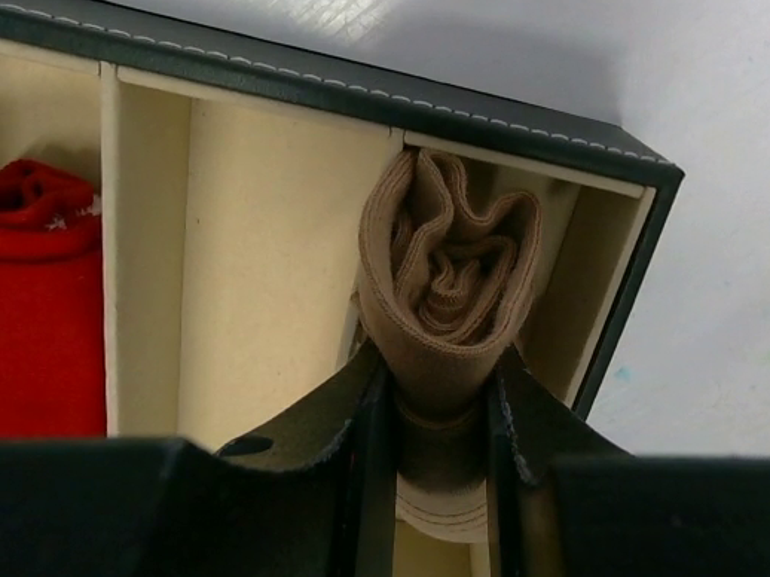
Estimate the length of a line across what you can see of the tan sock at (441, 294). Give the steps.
True size ≈ 8.1 cm
Opposite edges: (408, 521), (461, 162)
Size in pixels = sqrt((461 - 408)^2 + (521 - 162)^2) = 363 px
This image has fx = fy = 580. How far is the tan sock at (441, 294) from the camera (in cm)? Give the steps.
Distance = focal length * true size / size in pixels = 580 * 8.1 / 363 = 12.9 cm
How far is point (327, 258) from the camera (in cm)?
18.1
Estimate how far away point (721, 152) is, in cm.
17.9
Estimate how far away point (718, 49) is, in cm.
16.5
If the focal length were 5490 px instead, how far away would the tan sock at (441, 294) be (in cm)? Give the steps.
Distance = focal length * true size / size in pixels = 5490 * 8.1 / 363 = 122.5 cm
